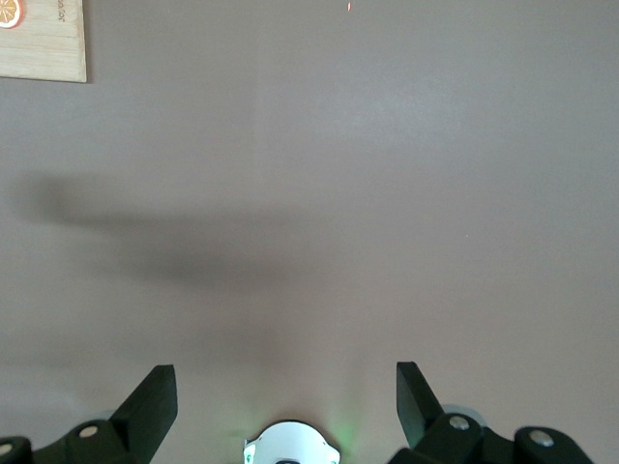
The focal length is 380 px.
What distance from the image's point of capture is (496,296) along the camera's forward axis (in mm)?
662

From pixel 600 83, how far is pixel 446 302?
425 millimetres

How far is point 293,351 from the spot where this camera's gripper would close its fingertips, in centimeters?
56.1

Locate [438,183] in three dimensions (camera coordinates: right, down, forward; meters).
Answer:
(0.212, -0.084, 0.624)

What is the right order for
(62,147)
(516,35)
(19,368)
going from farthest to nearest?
1. (19,368)
2. (62,147)
3. (516,35)

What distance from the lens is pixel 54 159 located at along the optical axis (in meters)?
0.640

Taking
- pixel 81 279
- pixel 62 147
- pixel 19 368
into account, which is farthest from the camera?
pixel 19 368

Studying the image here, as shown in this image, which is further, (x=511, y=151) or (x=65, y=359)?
(x=65, y=359)

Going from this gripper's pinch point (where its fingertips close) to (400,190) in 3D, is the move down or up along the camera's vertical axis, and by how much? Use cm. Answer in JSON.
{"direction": "up", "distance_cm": 13.1}

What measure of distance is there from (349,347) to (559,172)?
0.468m

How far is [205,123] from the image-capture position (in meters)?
0.618

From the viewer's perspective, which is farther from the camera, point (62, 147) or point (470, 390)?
point (470, 390)

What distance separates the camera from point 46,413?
0.751 meters

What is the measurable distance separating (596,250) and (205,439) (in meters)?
0.811

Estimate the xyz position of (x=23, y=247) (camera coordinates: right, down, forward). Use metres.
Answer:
(-0.526, 0.026, 0.676)

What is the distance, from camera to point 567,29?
1.862 feet

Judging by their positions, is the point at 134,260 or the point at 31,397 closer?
the point at 134,260

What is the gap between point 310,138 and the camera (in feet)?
2.024

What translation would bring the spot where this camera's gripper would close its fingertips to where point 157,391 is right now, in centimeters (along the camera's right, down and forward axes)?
(-4.4, -0.4, -3.1)

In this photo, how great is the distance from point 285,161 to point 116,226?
32.4cm

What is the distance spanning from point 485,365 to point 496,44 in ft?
1.814

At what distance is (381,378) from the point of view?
2.314 ft

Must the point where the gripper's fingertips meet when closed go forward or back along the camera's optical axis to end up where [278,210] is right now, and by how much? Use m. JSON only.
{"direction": "forward", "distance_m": 0.481}

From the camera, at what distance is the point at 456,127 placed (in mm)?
604

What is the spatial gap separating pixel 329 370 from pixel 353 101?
484mm

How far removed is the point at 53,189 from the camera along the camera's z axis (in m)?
0.651

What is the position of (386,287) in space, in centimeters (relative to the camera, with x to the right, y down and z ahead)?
(13.2, 9.6, 66.7)
